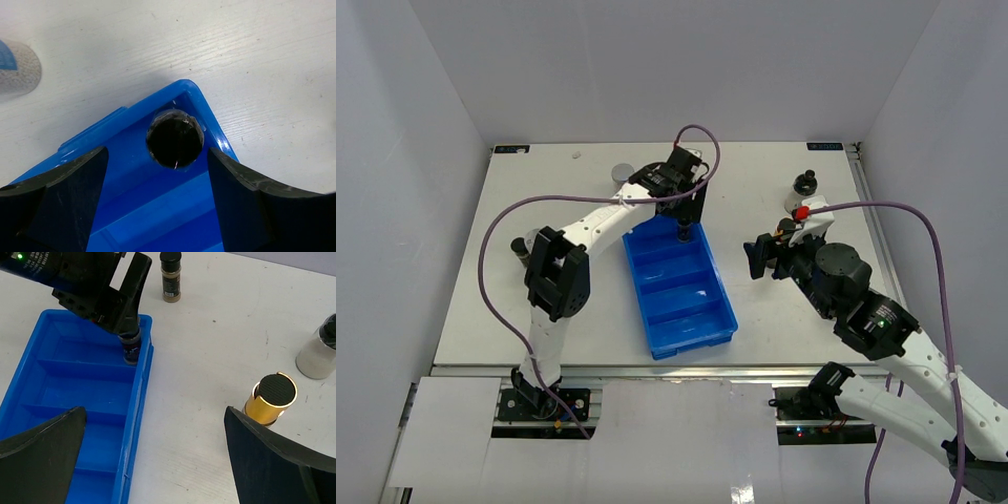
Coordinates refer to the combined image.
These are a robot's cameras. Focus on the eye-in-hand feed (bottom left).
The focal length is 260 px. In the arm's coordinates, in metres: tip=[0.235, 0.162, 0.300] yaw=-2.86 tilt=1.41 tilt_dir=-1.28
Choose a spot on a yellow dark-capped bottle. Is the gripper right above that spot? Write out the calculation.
Yellow dark-capped bottle: at (270, 398)
Spot straight below the gripper: (172, 489)
Offset right in the image: about 0.110 m
Offset up in the image: about 0.065 m
Image right, in the arm's axes = (cos(yaw), sin(yaw)) = (cos(-2.86), sin(-2.86)) = (-0.961, -0.278)
Image up, in the arm's axes = (-sin(yaw), cos(yaw)) = (0.278, -0.961)
Move = offset right * image right + offset up * image up = 0.110 * (-0.961, -0.278) + 0.065 * (0.278, -0.961) = (-0.088, -0.093) m
Goal = tip + move = (0.235, 0.162) + (-0.088, -0.093) = (0.147, 0.069) m
Distance to move = sqrt((-0.088)^2 + (-0.093)^2) = 0.128 m
Lined up (within 0.02 m)? 0.128 >= 0.02, so no
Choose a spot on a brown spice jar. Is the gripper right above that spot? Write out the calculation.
Brown spice jar: at (170, 274)
Spot straight below the gripper: (172, 489)
Offset right in the image: about 0.004 m
Offset up in the image: about 0.382 m
Image right, in the arm's axes = (cos(yaw), sin(yaw)) = (cos(-2.86), sin(-2.86)) = (-0.961, -0.278)
Image up, in the arm's axes = (-sin(yaw), cos(yaw)) = (0.278, -0.961)
Move = offset right * image right + offset up * image up = 0.004 * (-0.961, -0.278) + 0.382 * (0.278, -0.961) = (0.102, -0.368) m
Goal = tip + move = (0.235, 0.162) + (0.102, -0.368) = (0.337, -0.206) m
Distance to move = sqrt(0.102^2 + (-0.368)^2) = 0.382 m
Lined up (within 0.02 m)? 0.382 >= 0.02, so no
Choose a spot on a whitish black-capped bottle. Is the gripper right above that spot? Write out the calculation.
Whitish black-capped bottle: at (335, 344)
Spot straight below the gripper: (172, 489)
Offset right in the image: about 0.251 m
Offset up in the image: about 0.188 m
Image right, in the arm's axes = (cos(yaw), sin(yaw)) = (cos(-2.86), sin(-2.86)) = (-0.961, -0.278)
Image up, in the arm's axes = (-sin(yaw), cos(yaw)) = (0.278, -0.961)
Move = offset right * image right + offset up * image up = 0.251 * (-0.961, -0.278) + 0.188 * (0.278, -0.961) = (-0.189, -0.250) m
Goal = tip + move = (0.235, 0.162) + (-0.189, -0.250) = (0.046, -0.088) m
Distance to move = sqrt((-0.189)^2 + (-0.250)^2) = 0.313 m
Lined up (within 0.02 m)? 0.313 >= 0.02, so no
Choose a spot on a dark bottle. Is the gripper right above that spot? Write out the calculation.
Dark bottle: at (130, 348)
Spot straight below the gripper: (172, 489)
Offset right in the image: about -0.067 m
Offset up in the image: about 0.217 m
Image right, in the arm's axes = (cos(yaw), sin(yaw)) = (cos(-2.86), sin(-2.86)) = (-0.961, -0.278)
Image up, in the arm's axes = (-sin(yaw), cos(yaw)) = (0.278, -0.961)
Move = offset right * image right + offset up * image up = -0.067 * (-0.961, -0.278) + 0.217 * (0.278, -0.961) = (0.125, -0.190) m
Goal = tip + move = (0.235, 0.162) + (0.125, -0.190) = (0.360, -0.028) m
Distance to move = sqrt(0.125^2 + (-0.190)^2) = 0.227 m
Lined up (within 0.02 m)? 0.227 >= 0.02, so no
